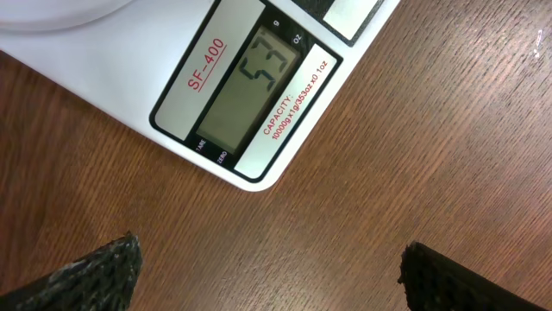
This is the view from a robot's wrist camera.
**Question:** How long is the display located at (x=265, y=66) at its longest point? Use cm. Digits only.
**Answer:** 5.2

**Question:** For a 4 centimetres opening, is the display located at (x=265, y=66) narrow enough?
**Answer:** yes

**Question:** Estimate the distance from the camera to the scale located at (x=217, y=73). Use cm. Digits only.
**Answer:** 11.5

